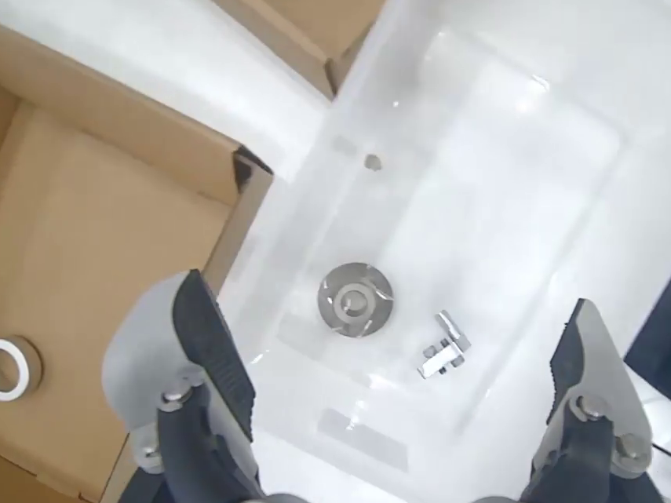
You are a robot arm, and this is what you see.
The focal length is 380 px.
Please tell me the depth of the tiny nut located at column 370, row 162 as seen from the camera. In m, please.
Around 0.278 metres.
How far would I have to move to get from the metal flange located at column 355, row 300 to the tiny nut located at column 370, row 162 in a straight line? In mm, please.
Roughly 103 millimetres in a straight line.
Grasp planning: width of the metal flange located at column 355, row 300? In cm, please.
5.5 centimetres
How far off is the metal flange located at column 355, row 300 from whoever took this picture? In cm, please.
The camera is 27.8 centimetres from the metal flange located at column 355, row 300.
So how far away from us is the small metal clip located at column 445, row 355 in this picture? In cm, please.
Roughly 27.7 centimetres.
